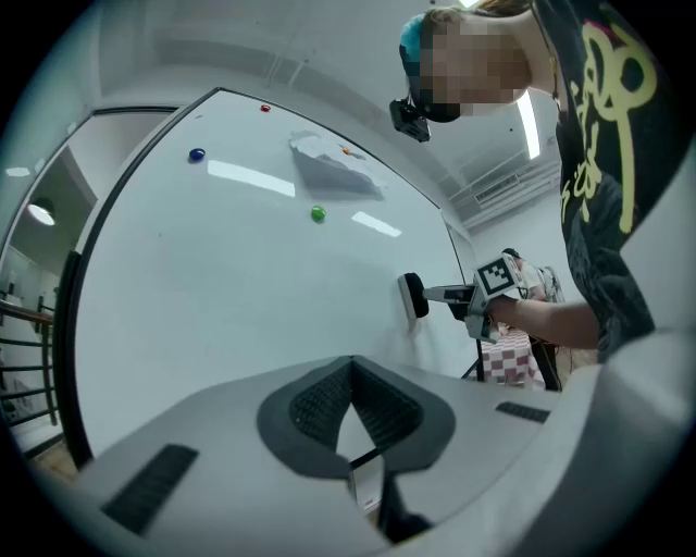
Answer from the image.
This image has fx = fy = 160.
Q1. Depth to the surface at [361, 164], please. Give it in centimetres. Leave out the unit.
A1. 48.7

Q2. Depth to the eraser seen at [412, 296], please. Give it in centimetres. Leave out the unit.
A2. 37.5

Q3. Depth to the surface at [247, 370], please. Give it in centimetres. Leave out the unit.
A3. 16.6

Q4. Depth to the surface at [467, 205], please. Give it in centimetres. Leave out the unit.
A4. 294.5

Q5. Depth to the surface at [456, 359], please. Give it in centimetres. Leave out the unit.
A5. 47.6

